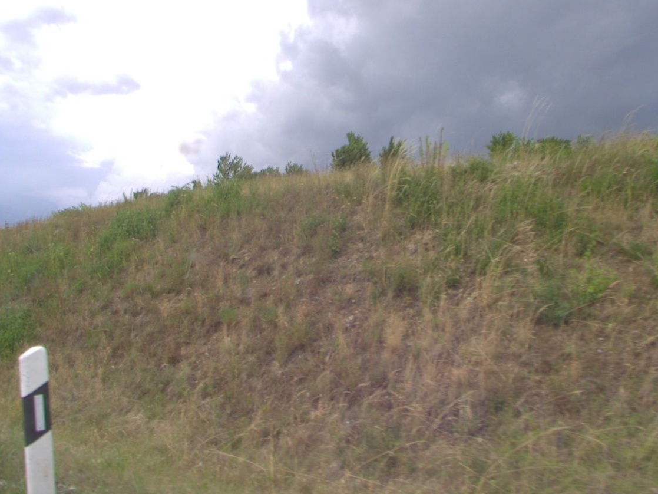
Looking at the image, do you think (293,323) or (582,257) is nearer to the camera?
(582,257)

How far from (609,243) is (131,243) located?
8.98 metres

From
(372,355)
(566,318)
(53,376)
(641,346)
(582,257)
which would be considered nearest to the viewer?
(641,346)

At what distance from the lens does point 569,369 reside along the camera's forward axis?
5.31 metres

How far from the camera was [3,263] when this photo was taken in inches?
570

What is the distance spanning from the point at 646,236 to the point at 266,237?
5.66 m

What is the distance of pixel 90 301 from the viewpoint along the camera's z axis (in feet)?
35.2

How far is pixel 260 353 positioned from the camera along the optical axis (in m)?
7.04

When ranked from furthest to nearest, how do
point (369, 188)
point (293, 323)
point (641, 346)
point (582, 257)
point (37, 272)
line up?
point (37, 272) > point (369, 188) > point (293, 323) > point (582, 257) > point (641, 346)

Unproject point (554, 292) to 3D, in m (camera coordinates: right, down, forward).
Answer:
(2.31, 0.45, 5.91)

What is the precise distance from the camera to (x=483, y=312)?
20.9 ft

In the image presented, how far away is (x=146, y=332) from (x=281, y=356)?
9.44 feet

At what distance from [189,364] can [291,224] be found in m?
3.22

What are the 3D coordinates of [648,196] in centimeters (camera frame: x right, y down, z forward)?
(393, -60, 713)

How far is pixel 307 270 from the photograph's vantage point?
8.51 metres

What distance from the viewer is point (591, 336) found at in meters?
5.58

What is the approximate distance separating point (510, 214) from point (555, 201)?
0.59 meters

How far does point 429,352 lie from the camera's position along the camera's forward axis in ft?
19.9

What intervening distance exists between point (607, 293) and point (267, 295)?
4.46 metres

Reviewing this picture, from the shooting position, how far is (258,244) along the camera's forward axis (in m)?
9.60

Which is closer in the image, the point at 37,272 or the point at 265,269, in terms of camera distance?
the point at 265,269

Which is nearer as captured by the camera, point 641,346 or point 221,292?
point 641,346

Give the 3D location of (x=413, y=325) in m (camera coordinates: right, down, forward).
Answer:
(0.95, 0.85, 6.51)
